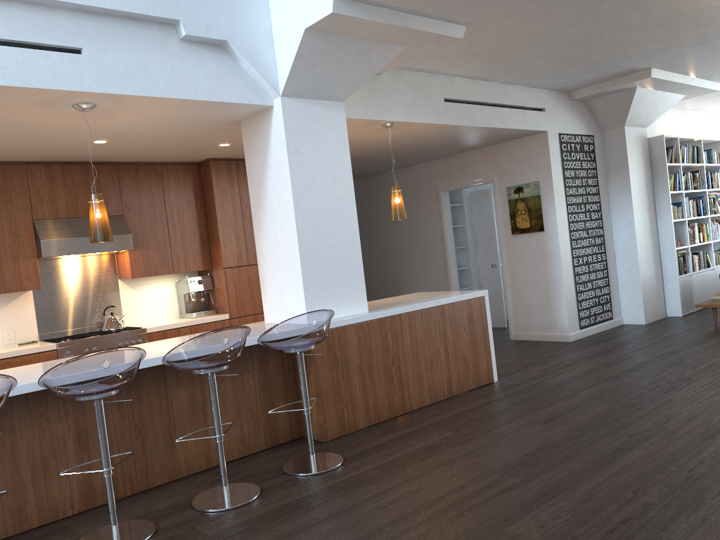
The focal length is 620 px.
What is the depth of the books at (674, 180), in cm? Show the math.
Edge pixels: (679, 171), (679, 190)
Real span ~ 26.9 cm
Apparent span = 190 - 171 = 19 px
Distance = focal length * real span / apparent span = 620 * 26.9 / 19 = 877.8 cm
